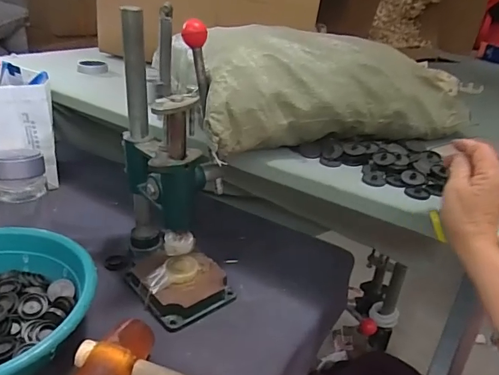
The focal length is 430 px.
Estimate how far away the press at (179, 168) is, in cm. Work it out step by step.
Edge pixels: (128, 6), (187, 326)
True size ≈ 45.5 cm
Size in pixels = √((187 - 128)² + (326 - 6)²) = 325 px
Depth = focal length × true size / size in pixels = 430 × 45.5 / 325 = 60.2 cm
